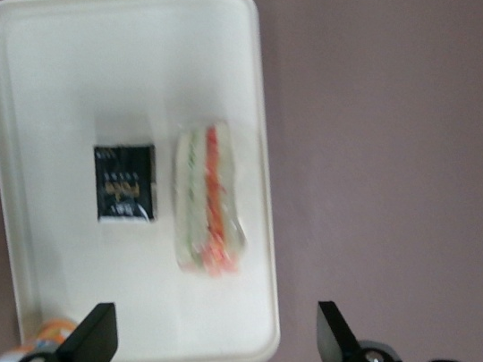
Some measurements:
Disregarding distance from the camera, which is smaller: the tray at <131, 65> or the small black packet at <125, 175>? The small black packet
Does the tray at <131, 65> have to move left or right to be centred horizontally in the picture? Right
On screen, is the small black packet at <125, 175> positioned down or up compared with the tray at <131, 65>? Down
